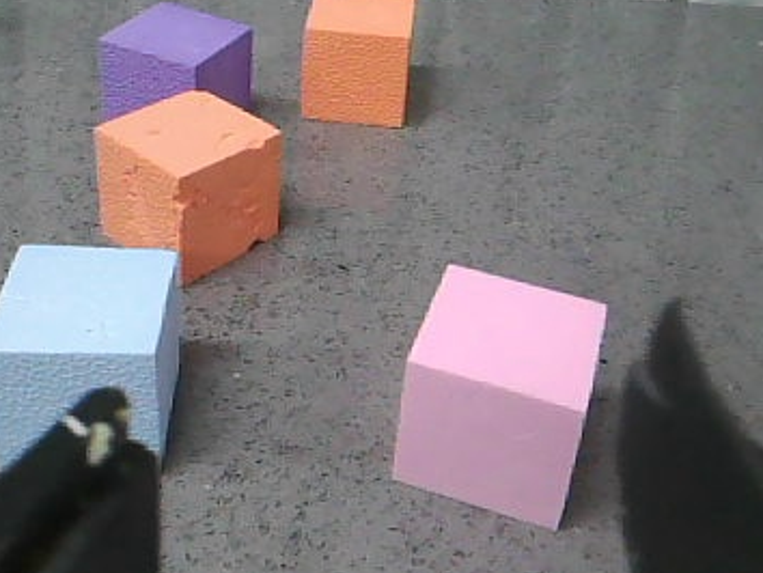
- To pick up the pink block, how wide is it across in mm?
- 62 millimeters.
